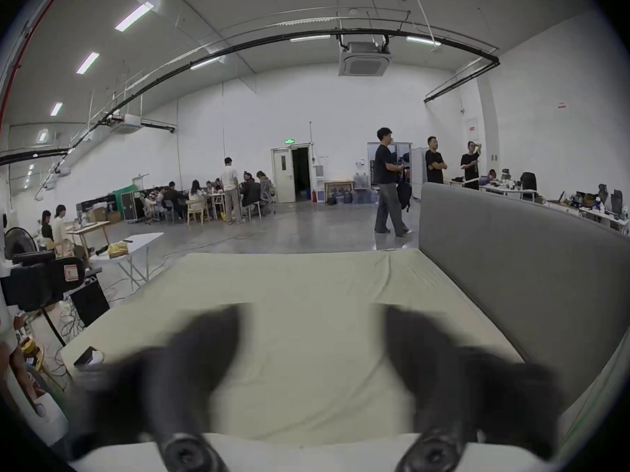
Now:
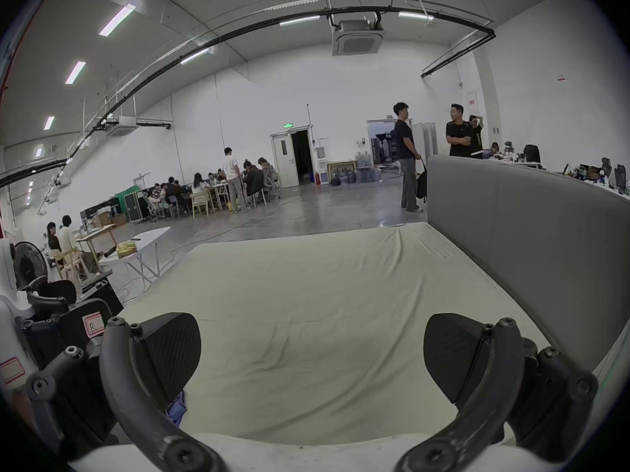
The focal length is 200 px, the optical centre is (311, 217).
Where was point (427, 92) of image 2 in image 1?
[429, 117]
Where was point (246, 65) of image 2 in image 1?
[254, 78]
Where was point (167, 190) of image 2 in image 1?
[164, 194]
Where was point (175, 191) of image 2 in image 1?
[172, 196]
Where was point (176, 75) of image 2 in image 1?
[184, 80]
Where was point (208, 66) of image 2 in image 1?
[217, 75]
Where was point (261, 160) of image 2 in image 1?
[259, 174]
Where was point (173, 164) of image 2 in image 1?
[173, 168]
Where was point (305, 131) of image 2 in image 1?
[306, 148]
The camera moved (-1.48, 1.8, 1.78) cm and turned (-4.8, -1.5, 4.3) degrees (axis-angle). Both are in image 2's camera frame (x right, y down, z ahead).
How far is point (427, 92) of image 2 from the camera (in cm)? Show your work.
Match in image 1: (429, 117)
Lens distortion: too large to triangulate
Depth by eye ≈ 563.1 cm
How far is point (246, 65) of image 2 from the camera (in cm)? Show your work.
Match in image 1: (254, 78)
Lens distortion: too large to triangulate
Depth by eye ≈ 584.8 cm
